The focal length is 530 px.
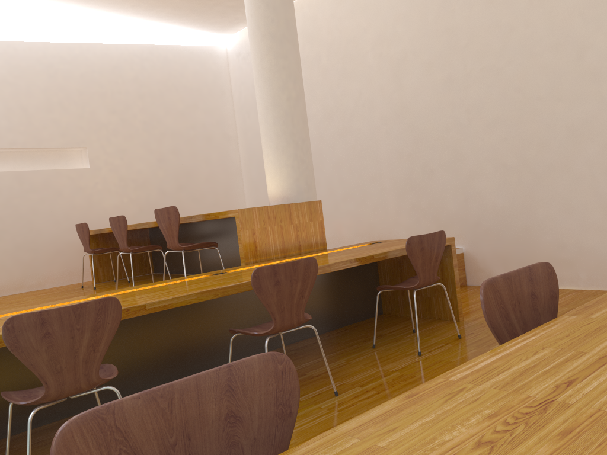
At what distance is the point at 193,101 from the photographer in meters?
7.47

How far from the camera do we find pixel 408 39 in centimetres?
537

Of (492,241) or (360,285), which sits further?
(492,241)

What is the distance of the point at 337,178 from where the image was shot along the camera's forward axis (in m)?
6.39

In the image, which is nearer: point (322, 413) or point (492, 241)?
point (322, 413)

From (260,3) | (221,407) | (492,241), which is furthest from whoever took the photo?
(492,241)

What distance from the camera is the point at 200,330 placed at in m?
3.24

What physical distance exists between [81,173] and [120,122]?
854mm

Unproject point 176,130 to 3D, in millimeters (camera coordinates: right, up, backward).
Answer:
(-1758, 1340, -7269)

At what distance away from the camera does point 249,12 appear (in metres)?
4.48

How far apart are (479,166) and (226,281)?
3.14 meters

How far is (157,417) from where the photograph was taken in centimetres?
74

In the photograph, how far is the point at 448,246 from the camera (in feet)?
12.3

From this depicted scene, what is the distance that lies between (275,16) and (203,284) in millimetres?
2682

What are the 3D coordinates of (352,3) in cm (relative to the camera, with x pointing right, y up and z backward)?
(55, 251, -589)

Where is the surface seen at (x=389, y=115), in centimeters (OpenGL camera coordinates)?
(93, 121, -567)

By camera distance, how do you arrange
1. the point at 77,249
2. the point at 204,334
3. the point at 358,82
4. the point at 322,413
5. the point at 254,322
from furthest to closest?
the point at 77,249 > the point at 358,82 > the point at 254,322 > the point at 204,334 > the point at 322,413

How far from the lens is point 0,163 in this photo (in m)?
6.06

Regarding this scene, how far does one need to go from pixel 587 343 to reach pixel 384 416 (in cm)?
48

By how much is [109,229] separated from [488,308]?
479cm

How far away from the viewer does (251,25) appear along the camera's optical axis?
4472 mm

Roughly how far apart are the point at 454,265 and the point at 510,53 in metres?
2.10

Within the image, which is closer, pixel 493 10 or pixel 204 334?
pixel 204 334
